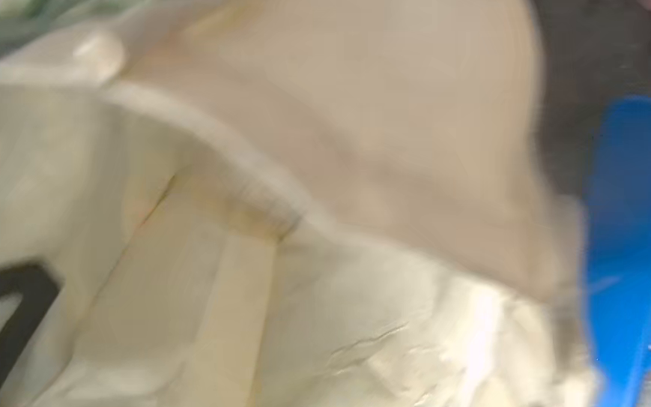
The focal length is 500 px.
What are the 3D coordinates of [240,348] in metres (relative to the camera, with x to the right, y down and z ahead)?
(-0.047, 0.081, 0.316)

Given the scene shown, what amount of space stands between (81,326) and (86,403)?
3.5 centimetres

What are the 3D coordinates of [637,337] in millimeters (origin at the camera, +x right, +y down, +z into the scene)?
(161, 65, 231)

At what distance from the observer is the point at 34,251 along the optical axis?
0.265 metres

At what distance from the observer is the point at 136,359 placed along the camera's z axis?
288 mm

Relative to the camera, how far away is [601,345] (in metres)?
0.243

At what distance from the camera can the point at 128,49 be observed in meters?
0.125

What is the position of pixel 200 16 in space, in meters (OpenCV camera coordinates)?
(-0.030, -0.045, 0.142)

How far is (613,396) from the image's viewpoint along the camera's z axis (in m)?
0.238

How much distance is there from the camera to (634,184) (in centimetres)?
24.1

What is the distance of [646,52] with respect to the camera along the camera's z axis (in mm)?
242

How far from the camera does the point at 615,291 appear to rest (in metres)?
0.241

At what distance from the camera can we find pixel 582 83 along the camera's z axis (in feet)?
0.883
